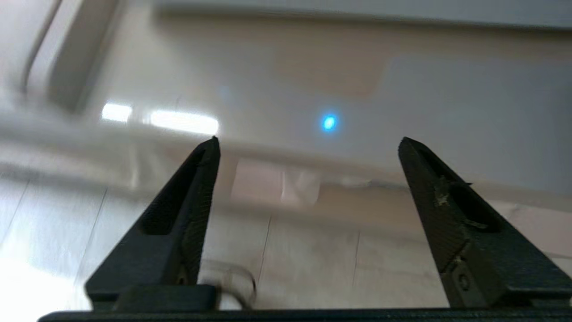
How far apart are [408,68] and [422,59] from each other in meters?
0.013

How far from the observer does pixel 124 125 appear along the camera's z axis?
0.708ft

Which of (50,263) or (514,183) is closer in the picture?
(514,183)

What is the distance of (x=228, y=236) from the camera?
1048 millimetres

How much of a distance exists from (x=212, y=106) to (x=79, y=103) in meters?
0.103

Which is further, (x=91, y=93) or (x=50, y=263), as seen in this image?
(x=50, y=263)

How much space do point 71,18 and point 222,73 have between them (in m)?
0.115

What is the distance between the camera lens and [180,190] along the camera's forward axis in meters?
0.090

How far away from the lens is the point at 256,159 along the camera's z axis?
22.6 centimetres

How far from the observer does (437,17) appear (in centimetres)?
20.1

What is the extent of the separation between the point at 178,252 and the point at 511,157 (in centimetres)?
21.6

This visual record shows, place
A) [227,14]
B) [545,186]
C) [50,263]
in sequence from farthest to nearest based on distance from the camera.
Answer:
1. [50,263]
2. [227,14]
3. [545,186]

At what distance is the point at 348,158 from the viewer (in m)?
0.200

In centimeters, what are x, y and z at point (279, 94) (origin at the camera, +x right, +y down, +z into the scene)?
(-0.5, -4.9, 21.3)

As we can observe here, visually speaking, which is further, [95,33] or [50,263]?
[50,263]

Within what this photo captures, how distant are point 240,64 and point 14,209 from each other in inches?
55.62

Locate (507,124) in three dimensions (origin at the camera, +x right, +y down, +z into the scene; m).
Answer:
(0.153, -0.025, 0.198)

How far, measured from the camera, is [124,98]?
22.1 centimetres

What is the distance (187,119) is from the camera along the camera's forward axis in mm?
213

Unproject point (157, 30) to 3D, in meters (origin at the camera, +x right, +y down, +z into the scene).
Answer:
(-0.105, -0.106, 0.234)

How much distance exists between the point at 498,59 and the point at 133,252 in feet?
0.842

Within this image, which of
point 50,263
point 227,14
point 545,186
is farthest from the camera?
point 50,263

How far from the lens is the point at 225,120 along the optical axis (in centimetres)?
21.1
